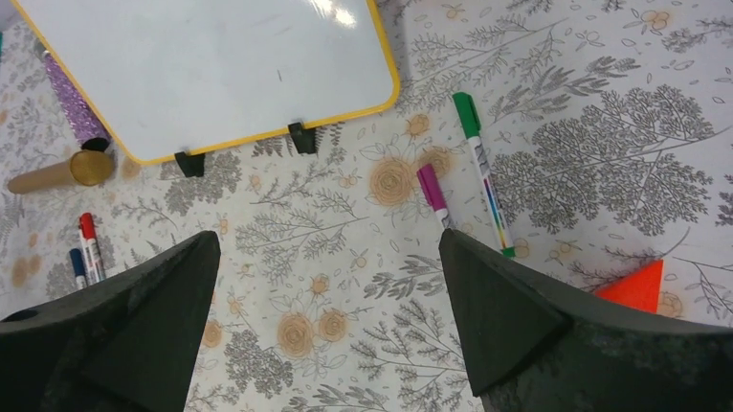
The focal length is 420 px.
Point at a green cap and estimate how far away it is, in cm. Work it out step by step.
Pixel: (463, 103)
Endpoints: (460, 93), (474, 135)
Apparent size = √((474 − 460)² + (135 − 93)²) = 44 px
Actual size ≈ 3.8 cm
Depth = focal length × actual size ÷ apparent size = 420 × 3.8 ÷ 44 = 36.3 cm
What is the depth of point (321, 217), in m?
0.40
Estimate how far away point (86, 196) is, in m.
0.58
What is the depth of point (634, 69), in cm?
30.1
